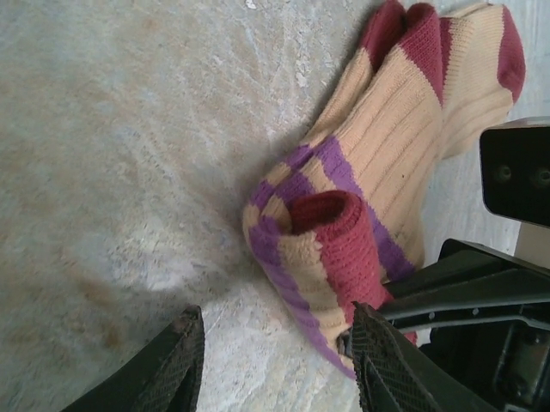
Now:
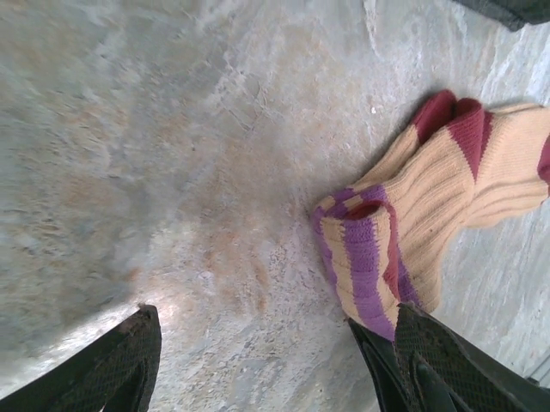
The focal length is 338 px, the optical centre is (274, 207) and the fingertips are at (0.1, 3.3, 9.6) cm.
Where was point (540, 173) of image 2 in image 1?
[501, 81]
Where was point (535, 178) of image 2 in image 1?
[498, 87]
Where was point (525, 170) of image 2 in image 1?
[487, 80]
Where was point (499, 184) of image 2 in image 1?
[466, 103]
